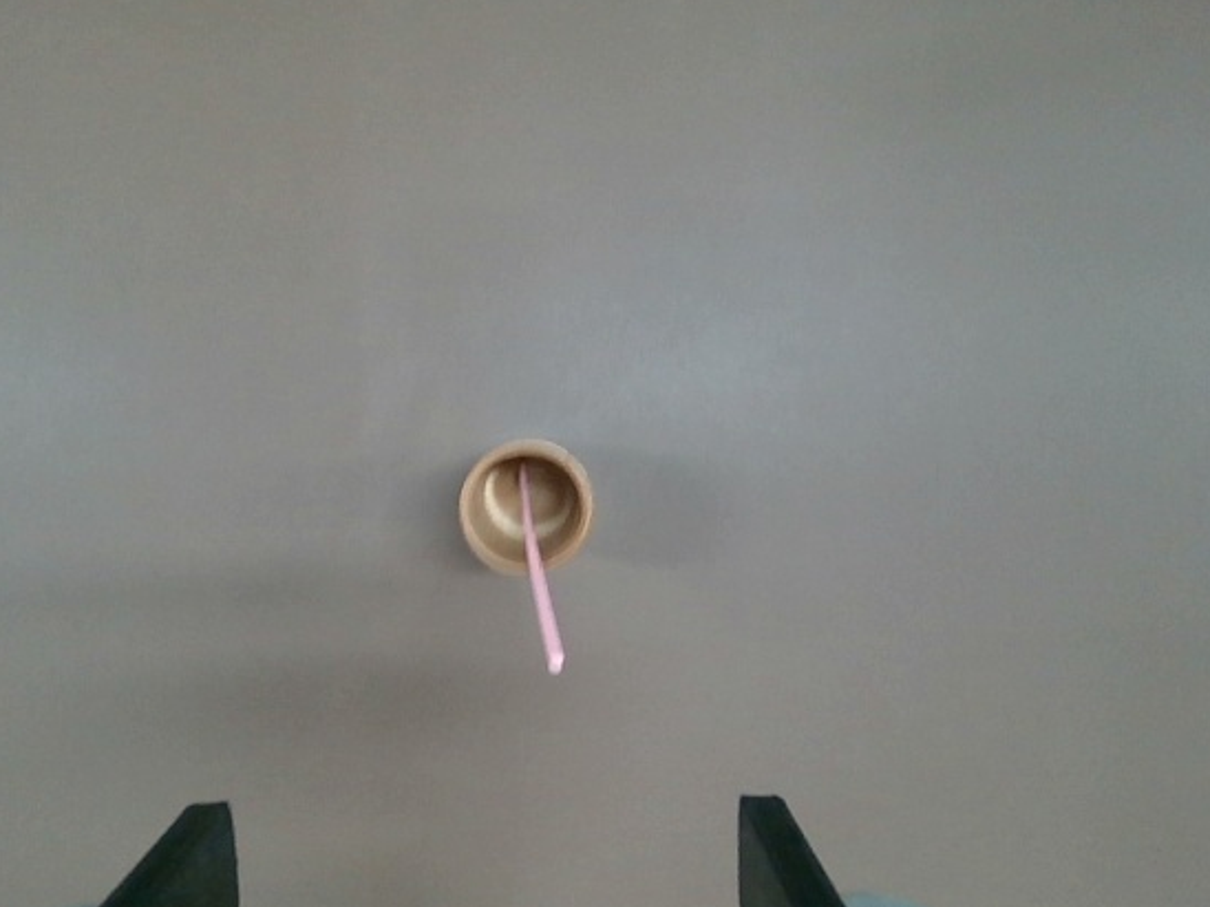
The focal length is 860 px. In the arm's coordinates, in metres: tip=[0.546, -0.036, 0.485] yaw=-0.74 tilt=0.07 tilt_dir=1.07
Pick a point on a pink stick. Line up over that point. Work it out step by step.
Pink stick: at (539, 572)
Going straight down, the gripper lands at: (531, 567)
Gap right in the image ≈ 0.006 m
Gap up in the image ≈ -0.003 m
Image right, in the arm's axes = (cos(yaw), sin(yaw)) = (cos(-0.74), sin(-0.74)) = (0.738, -0.674)
Image up, in the arm's axes = (-sin(yaw), cos(yaw)) = (0.674, 0.738)
Move = gap right · image right + gap up · image up = 0.006 · (0.738, -0.674) + (-0.003) · (0.674, 0.738) = (0.002, -0.006) m
New position = tip + move = (0.546, -0.036) + (0.002, -0.006) = (0.548, -0.042) m
Length of the move = √(0.002² + (-0.006)²) = 0.006 m
Lined up before the move (within 0.02 m)? 0.006 < 0.02, so yes
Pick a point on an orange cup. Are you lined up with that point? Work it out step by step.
Orange cup: at (528, 506)
Going straight down, the gripper lands at: (531, 567)
Gap right in the image ≈ -0.003 m
Gap up in the image ≈ 0.036 m
Image right, in the arm's axes = (cos(yaw), sin(yaw)) = (cos(-0.74), sin(-0.74)) = (0.738, -0.674)
Image up, in the arm's axes = (-sin(yaw), cos(yaw)) = (0.674, 0.738)
Move = gap right · image right + gap up · image up = -0.003 · (0.738, -0.674) + 0.036 · (0.674, 0.738) = (0.022, 0.029) m
New position = tip + move = (0.546, -0.036) + (0.022, 0.029) = (0.568, -0.007) m
Length of the move = √(0.022² + 0.029²) = 0.036 m
Lined up (within 0.02 m)? 0.036 ≥ 0.02, so no
